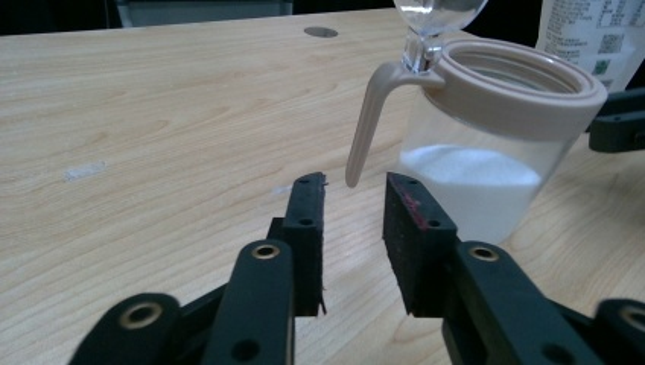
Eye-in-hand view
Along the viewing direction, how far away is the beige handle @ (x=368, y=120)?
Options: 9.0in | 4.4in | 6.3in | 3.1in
6.3in

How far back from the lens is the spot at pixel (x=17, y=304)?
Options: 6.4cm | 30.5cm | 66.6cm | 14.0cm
14.0cm

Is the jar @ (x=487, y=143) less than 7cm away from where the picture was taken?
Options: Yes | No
No

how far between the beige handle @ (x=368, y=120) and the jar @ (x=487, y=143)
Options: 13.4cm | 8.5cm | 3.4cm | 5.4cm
5.4cm

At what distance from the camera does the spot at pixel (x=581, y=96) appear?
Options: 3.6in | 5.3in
5.3in

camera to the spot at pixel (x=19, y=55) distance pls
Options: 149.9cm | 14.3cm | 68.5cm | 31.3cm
31.3cm

